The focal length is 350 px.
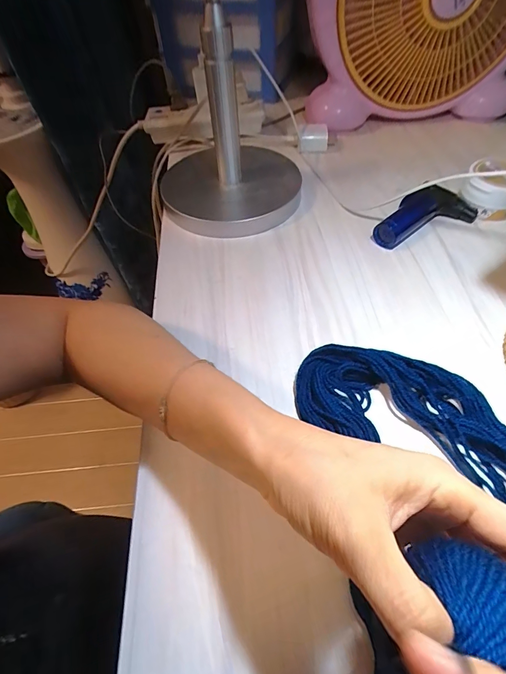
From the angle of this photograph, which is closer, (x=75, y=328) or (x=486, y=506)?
(x=486, y=506)

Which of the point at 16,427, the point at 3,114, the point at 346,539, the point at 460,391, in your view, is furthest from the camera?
the point at 16,427

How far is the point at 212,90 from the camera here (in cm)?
36.5

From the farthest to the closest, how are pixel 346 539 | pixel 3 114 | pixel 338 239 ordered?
1. pixel 3 114
2. pixel 338 239
3. pixel 346 539

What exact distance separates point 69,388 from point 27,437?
7.53 inches

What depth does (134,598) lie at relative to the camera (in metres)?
0.207

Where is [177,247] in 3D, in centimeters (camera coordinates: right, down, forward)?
(-8.6, -10.2, 39.6)

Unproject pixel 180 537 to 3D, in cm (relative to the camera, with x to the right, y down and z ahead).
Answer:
(-4.7, 12.9, 22.3)

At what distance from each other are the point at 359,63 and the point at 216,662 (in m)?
0.663

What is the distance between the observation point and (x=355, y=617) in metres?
0.196

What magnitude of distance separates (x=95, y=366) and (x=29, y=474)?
42.24 inches

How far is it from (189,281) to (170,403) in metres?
0.188

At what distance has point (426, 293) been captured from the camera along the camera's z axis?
1.132 ft

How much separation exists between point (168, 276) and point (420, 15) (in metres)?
0.475

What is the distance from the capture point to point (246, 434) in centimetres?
17.0

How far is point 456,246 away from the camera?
1.245 feet

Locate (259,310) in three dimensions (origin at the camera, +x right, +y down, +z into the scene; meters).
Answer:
(0.006, -0.026, 0.334)

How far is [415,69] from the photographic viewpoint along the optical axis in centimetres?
50.0

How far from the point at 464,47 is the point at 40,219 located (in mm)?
839

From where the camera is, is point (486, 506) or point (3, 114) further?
point (3, 114)

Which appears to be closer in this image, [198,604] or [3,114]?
[198,604]

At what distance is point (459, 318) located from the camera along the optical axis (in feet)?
1.071

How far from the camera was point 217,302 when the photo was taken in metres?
0.340
